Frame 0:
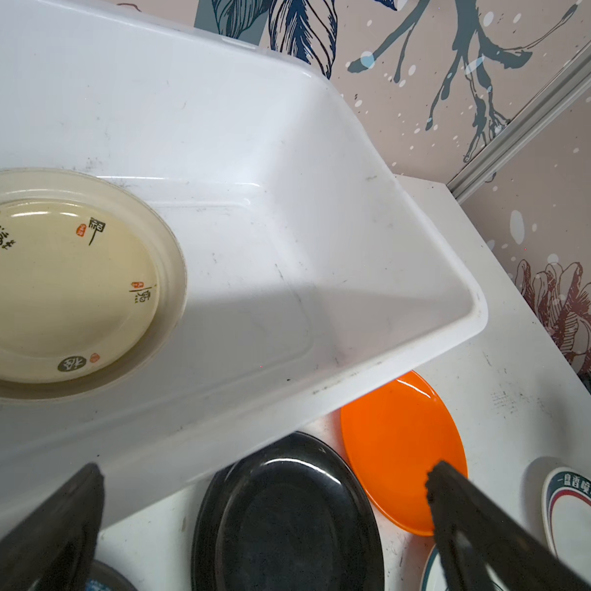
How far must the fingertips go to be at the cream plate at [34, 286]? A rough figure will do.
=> 0.25 m.
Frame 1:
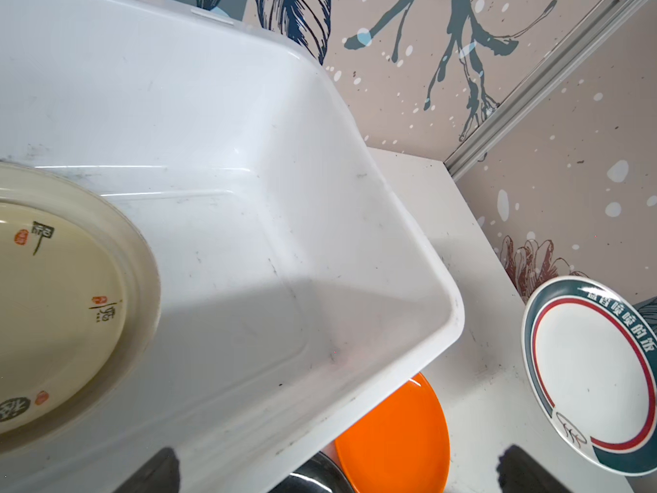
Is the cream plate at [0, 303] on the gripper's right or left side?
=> Left.
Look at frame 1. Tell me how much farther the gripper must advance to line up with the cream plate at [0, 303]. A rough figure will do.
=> 0.13 m.
